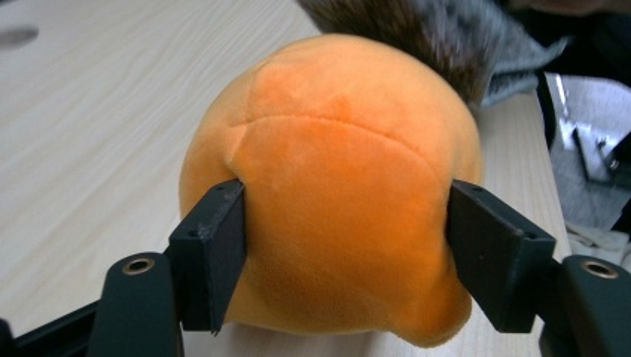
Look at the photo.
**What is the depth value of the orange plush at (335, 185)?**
About 81 mm.

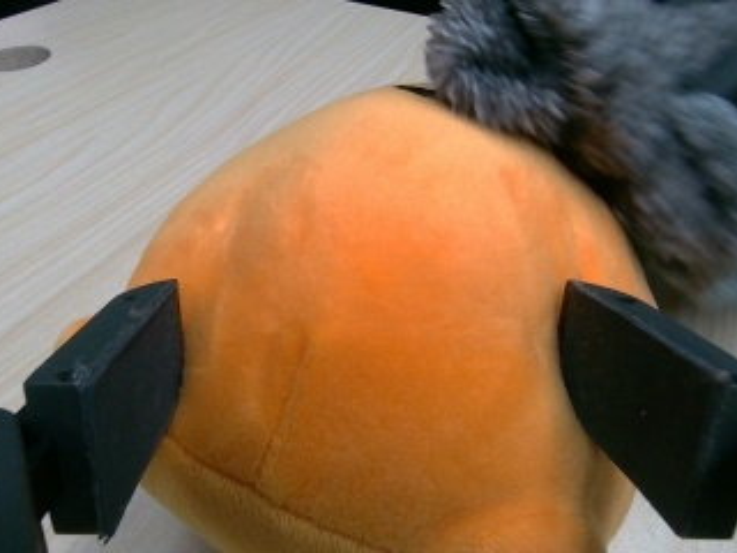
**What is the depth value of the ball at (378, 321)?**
About 83 mm.

